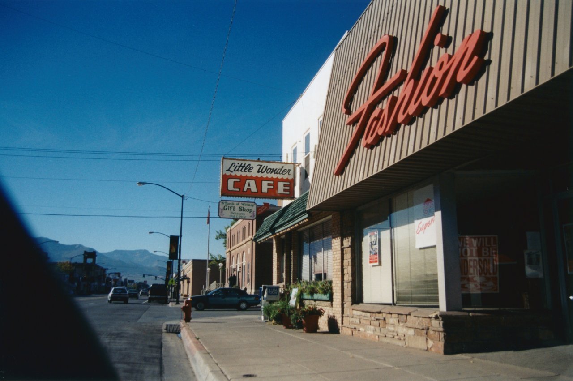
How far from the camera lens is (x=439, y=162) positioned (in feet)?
25.2

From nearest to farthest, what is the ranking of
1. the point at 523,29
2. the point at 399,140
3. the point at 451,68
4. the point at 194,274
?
1. the point at 523,29
2. the point at 451,68
3. the point at 399,140
4. the point at 194,274

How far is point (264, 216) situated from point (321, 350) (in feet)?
102

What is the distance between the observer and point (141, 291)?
75.2m

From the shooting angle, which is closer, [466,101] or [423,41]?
[466,101]

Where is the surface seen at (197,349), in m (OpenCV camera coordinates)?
(-1.76, 3.14, 9.11)

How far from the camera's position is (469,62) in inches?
231

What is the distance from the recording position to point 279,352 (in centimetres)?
873

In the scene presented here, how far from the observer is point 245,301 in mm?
29969

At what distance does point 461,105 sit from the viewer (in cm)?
606

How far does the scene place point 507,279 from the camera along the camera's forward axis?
27.7ft

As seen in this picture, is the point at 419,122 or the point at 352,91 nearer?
the point at 419,122

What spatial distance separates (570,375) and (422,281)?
3129 millimetres

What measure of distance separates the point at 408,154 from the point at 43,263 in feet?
56.8

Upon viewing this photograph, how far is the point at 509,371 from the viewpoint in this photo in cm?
612

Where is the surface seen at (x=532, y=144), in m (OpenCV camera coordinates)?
(3.71, -0.69, 6.99)

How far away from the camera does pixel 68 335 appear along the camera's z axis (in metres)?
12.4

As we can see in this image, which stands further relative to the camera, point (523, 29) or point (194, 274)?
point (194, 274)

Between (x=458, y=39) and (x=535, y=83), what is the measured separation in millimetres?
1833

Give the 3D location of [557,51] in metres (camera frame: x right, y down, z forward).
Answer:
(2.74, -1.40, 4.68)

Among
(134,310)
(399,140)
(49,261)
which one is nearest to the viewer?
(399,140)

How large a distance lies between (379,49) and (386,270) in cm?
458

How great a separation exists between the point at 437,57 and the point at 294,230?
33.6ft
